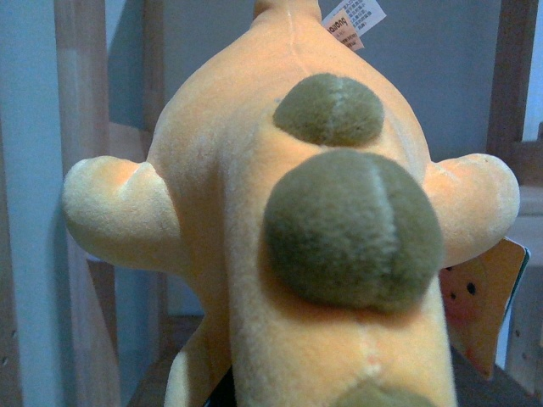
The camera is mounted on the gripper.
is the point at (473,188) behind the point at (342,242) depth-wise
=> Yes
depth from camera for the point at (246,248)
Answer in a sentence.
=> The camera is separated from the point at (246,248) by 0.057 m.
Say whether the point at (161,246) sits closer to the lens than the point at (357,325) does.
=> No
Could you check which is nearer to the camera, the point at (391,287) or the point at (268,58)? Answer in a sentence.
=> Of the point at (391,287) and the point at (268,58), the shallower in depth is the point at (391,287).
